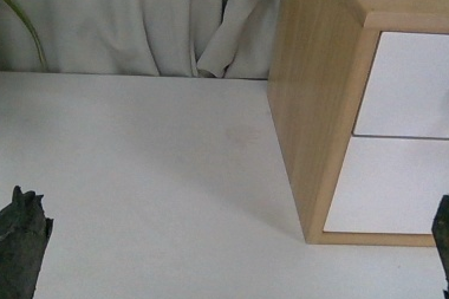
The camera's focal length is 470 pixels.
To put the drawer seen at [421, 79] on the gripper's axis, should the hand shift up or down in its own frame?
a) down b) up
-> a
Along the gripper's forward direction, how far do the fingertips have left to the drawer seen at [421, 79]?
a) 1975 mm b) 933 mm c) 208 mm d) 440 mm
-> c
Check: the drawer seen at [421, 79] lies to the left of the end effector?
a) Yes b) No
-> b
